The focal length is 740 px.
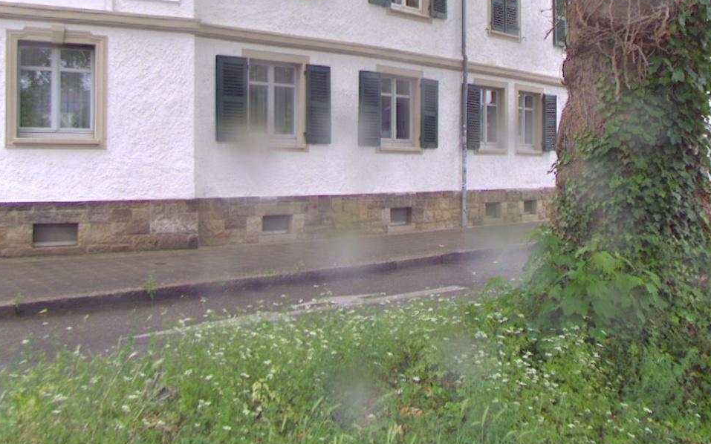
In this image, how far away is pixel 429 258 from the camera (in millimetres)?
12672

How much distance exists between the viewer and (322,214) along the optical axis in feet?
48.1

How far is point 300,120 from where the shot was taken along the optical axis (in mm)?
14438

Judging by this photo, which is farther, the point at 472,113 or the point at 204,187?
the point at 472,113

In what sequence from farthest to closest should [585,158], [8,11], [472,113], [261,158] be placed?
[472,113], [261,158], [8,11], [585,158]

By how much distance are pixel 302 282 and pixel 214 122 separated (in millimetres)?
4058

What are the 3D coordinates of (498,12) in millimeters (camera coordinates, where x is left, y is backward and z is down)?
(-3658, -18552, -5136)

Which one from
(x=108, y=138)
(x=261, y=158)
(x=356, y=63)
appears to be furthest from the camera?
(x=356, y=63)

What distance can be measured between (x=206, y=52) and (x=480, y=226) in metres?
7.82

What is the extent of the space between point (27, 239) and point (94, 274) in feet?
7.63

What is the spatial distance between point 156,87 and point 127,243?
2579mm

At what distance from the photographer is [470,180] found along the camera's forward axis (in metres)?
18.1

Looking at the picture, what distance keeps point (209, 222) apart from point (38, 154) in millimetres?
3097

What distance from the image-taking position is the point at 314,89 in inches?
567

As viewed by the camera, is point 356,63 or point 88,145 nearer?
point 88,145

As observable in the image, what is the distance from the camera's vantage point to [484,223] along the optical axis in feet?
60.2

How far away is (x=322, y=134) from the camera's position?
14.6 meters

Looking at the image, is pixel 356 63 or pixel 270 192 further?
pixel 356 63

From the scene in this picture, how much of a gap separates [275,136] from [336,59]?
2.04 m

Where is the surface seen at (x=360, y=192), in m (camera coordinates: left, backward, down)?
(-0.10, -15.34, -0.59)

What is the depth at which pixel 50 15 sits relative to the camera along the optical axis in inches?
451

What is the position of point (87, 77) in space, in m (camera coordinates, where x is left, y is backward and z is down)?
(4.60, -12.36, -2.38)

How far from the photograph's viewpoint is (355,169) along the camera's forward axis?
15357mm
